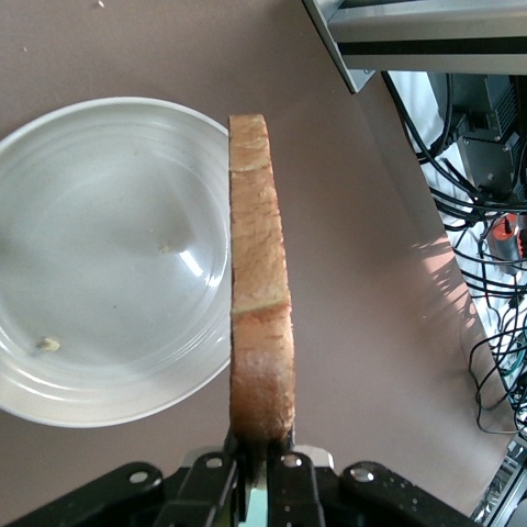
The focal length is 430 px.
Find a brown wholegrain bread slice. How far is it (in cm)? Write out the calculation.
Pixel: (261, 372)
Edge pixels: (232, 280), (287, 280)
Span in the image = 287 - 232 = 55 px
True span: about 1.7 cm
Distance from the camera = focal length * true span / span in the image = 430 * 1.7 / 55 = 13.3 cm
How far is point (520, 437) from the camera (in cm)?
116.7
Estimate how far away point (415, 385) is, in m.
0.61
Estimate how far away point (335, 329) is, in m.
0.44
